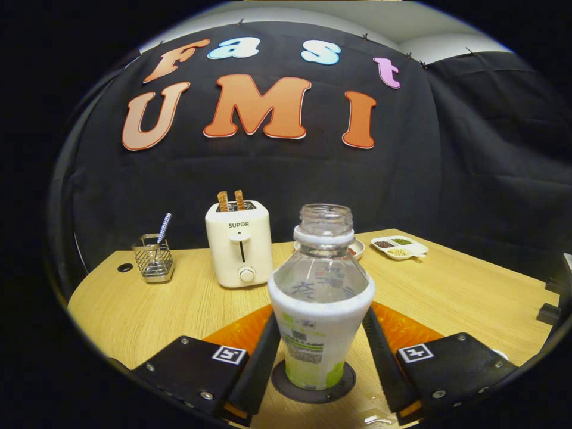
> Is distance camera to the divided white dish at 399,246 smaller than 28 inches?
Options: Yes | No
Yes
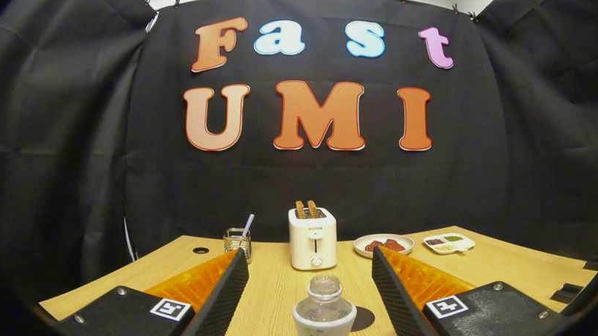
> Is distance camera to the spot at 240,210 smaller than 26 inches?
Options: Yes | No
No
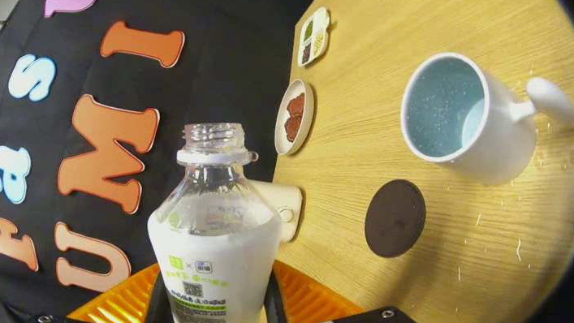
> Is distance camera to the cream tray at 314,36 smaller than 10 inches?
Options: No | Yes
No
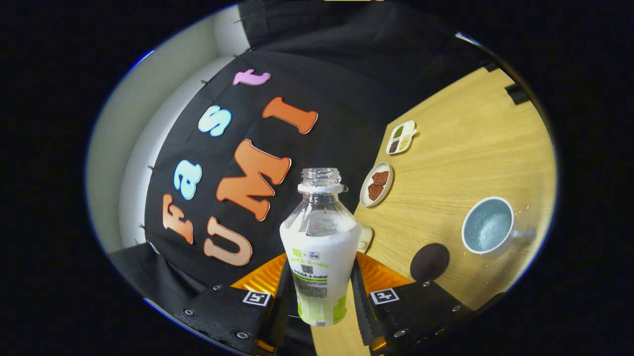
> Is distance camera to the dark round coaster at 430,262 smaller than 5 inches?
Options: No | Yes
No
